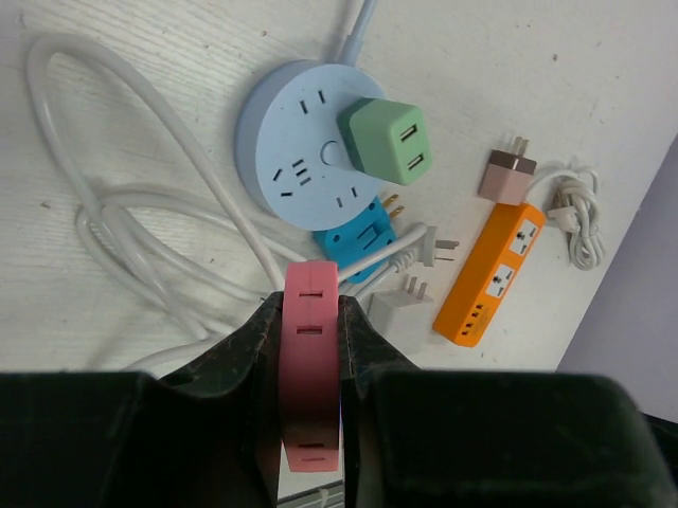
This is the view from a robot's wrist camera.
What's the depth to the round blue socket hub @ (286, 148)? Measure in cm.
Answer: Approximately 23.5 centimetres.
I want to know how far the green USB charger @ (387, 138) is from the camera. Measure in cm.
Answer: Its depth is about 21.8 centimetres.
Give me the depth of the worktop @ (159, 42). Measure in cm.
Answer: The depth is 20.5 centimetres.
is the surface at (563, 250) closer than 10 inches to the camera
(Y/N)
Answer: N
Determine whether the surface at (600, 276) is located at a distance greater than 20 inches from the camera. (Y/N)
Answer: Y
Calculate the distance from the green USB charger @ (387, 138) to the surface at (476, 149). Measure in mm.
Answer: Just about 187 millimetres.
